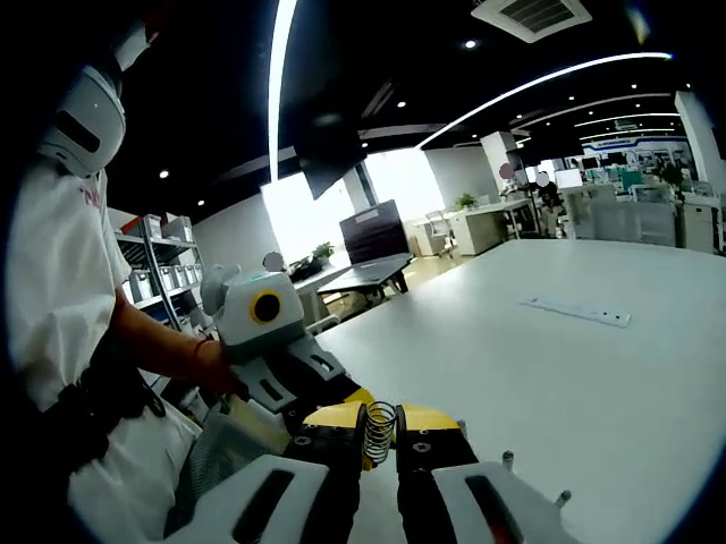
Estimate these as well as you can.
How far away does point (346, 442) sit from the point where this was shot?
About 0.08 meters

How much deeper does point (284, 204) sit in the image than point (355, 248)?
About 2.94 meters

From this vantage point, how far off is point (402, 358)?
About 0.50 meters

Could you estimate how far point (284, 127) is from the camera?
About 2.79 meters

